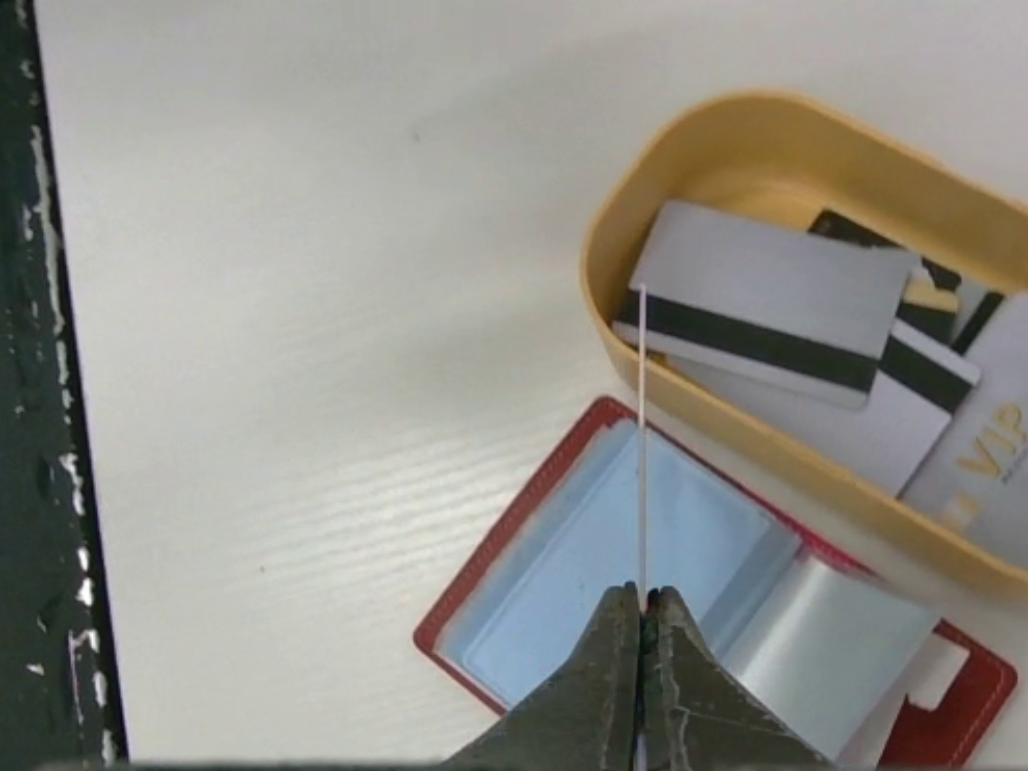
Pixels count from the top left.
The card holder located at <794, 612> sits 27.6cm from the camera.
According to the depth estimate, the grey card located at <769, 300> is 29.0cm from the camera.
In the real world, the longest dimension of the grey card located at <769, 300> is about 8.5cm.
